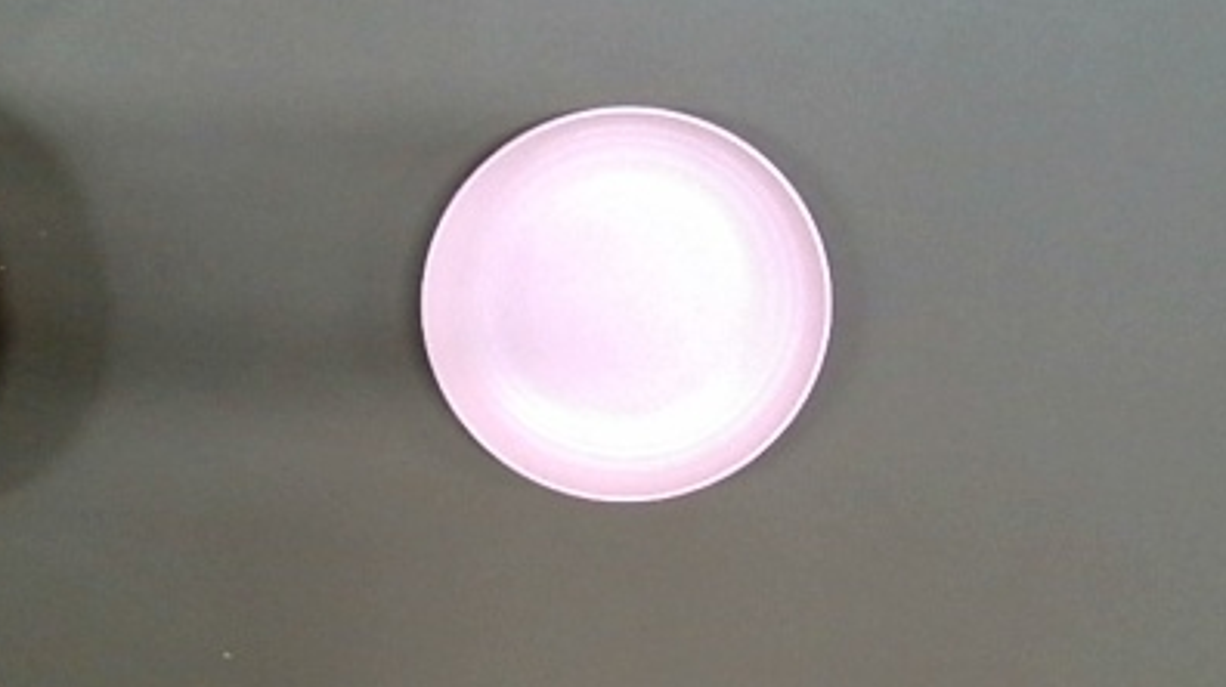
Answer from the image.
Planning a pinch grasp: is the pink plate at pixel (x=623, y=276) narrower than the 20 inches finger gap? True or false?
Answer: true
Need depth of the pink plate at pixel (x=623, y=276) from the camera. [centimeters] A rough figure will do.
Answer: approx. 58 centimeters
